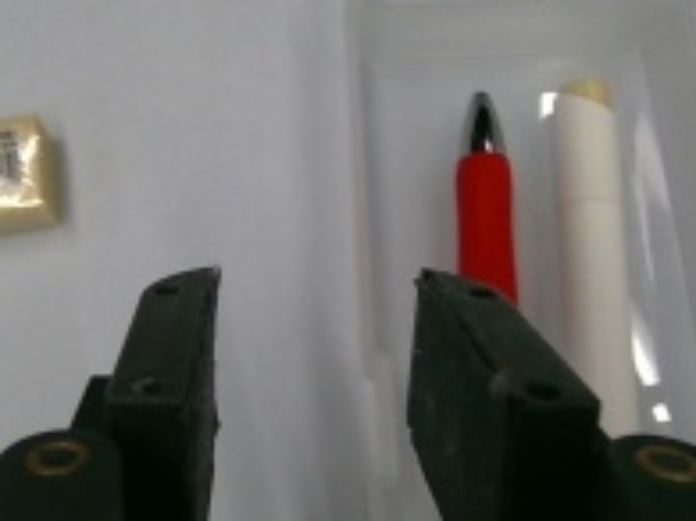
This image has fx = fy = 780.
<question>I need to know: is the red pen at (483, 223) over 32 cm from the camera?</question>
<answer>Nope.</answer>
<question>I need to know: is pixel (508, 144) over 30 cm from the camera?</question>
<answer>Nope.</answer>
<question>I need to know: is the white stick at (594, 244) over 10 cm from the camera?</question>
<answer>Yep.</answer>
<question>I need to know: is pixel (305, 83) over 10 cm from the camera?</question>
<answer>Yep.</answer>
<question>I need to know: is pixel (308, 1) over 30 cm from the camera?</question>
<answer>Nope.</answer>
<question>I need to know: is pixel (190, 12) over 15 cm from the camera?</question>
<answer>Yep.</answer>
